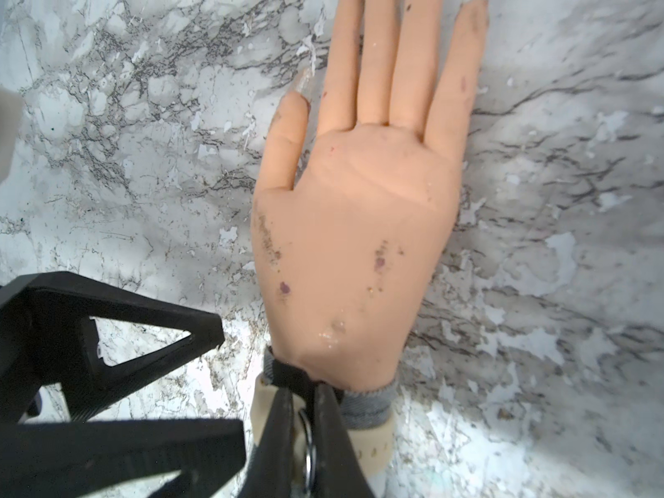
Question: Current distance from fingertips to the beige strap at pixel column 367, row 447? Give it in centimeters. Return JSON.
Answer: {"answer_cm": 2.6}

